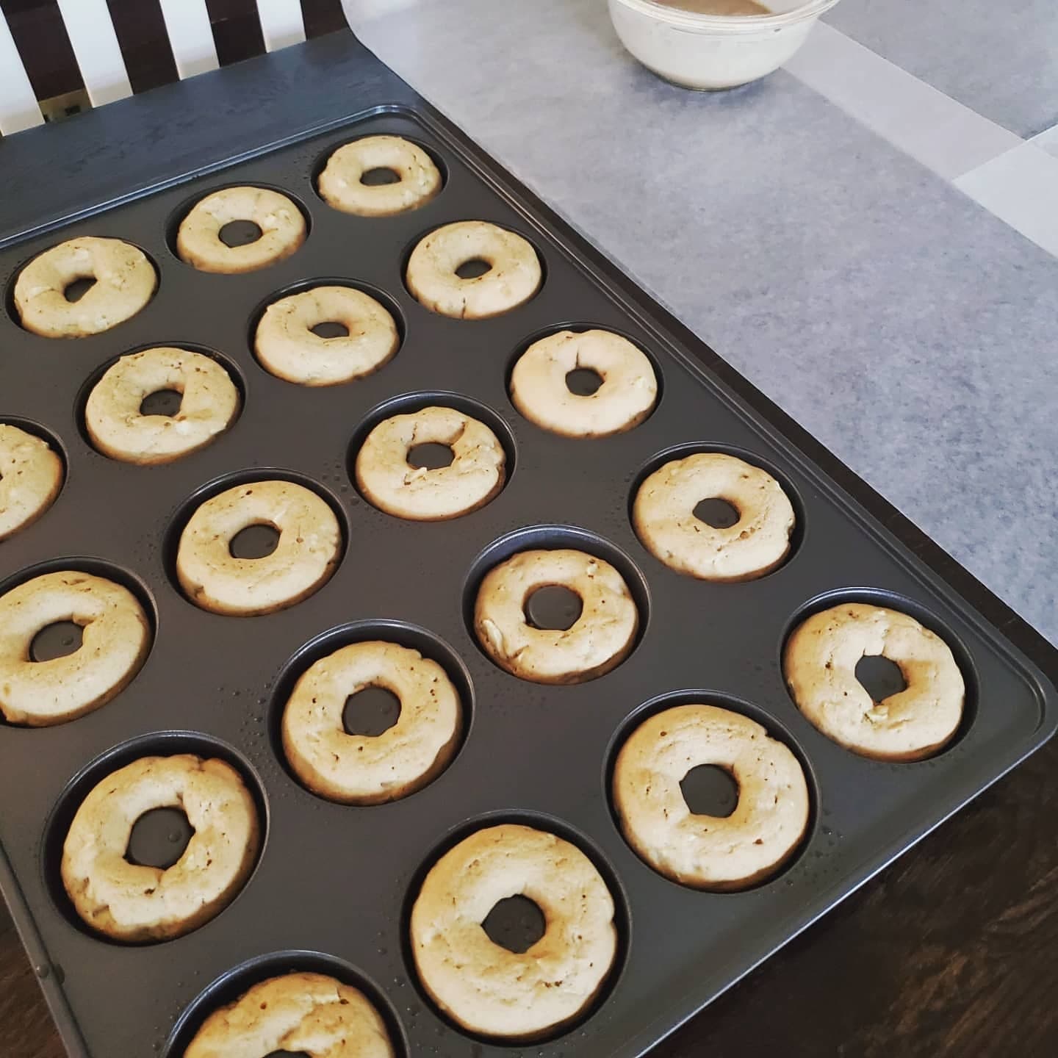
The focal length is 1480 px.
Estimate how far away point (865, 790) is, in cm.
55.7
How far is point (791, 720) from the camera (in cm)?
57.4
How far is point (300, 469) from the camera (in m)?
0.641
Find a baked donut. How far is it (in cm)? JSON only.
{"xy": [497, 969], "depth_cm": 51.3}
